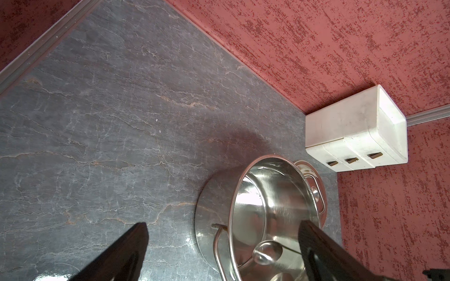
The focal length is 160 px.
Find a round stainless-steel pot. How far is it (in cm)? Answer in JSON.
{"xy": [256, 201], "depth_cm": 49.7}
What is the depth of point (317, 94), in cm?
71.7
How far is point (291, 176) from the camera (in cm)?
41.1
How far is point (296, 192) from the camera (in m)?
0.42
